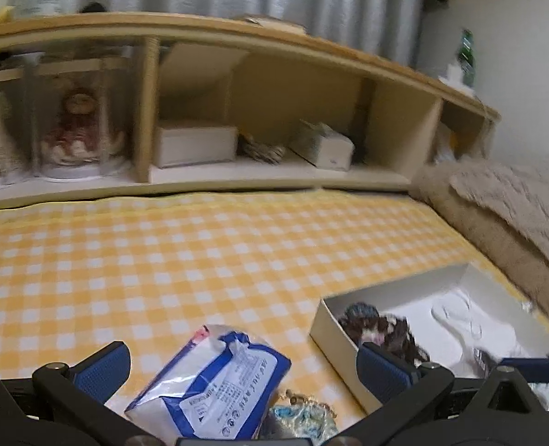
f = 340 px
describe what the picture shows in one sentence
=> A gripper is over a table with a yellow and white cloth, facing a blue and white packet and a small crinkly item next to an open white box, with a wooden shelf behind.
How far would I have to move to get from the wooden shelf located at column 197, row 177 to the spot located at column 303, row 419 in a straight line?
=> ~47.6 centimeters
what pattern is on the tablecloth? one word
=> Checkered
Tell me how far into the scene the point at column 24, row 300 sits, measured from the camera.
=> ~28.5 centimeters
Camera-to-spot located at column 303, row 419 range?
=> ~21.5 centimeters
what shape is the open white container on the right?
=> It's a rectangular open-topped box.
